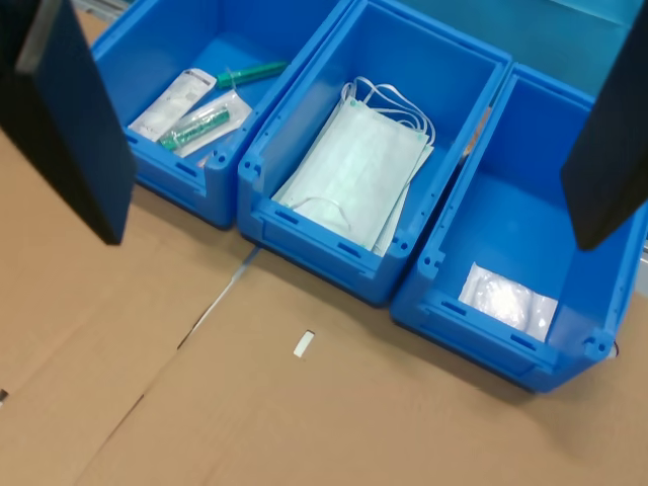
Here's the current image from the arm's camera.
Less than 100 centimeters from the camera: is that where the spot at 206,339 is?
Yes

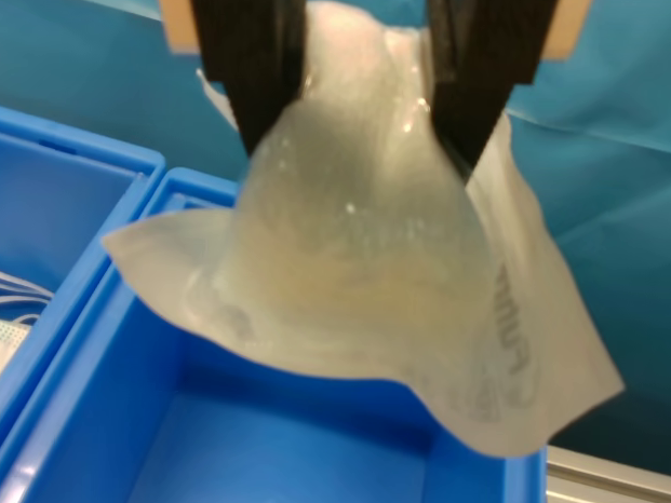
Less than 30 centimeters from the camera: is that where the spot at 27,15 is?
No

